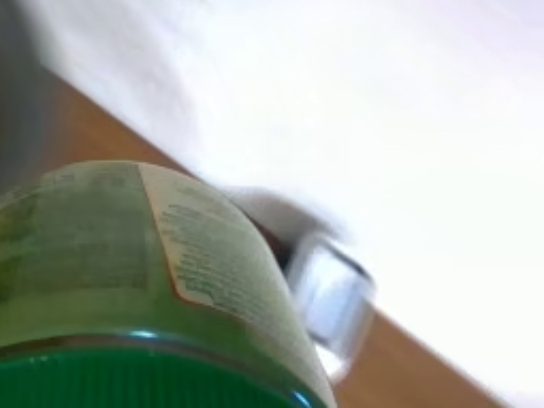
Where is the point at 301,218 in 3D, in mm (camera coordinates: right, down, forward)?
(25, 15, 713)

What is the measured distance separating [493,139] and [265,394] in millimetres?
517

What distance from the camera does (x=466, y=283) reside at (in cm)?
73.9

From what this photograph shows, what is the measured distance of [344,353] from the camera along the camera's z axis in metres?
0.670

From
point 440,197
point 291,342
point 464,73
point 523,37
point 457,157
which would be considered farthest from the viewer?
point 440,197

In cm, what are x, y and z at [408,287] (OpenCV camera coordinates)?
(13.7, 8.8, 77.3)

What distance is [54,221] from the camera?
97mm

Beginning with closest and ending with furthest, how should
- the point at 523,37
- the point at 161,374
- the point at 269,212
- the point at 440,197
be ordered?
the point at 161,374, the point at 523,37, the point at 440,197, the point at 269,212

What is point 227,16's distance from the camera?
51.6cm

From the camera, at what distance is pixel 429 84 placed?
1.739ft

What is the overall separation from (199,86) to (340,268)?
21.3 cm

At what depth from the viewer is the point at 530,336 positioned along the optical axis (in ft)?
2.609

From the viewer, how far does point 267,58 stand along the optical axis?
1.781 feet

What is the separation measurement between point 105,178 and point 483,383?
2.905 feet

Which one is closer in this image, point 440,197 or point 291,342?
point 291,342

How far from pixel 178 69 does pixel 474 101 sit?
0.732 ft

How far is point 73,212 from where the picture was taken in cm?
10.0

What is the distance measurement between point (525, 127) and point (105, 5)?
12.63 inches

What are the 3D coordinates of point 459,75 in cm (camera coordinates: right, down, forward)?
(12.4, -8.7, 51.9)

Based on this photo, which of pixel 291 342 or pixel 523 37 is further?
pixel 523 37

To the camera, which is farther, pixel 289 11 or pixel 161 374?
pixel 289 11

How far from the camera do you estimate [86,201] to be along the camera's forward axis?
10.3cm

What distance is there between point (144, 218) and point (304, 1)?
16.51 inches
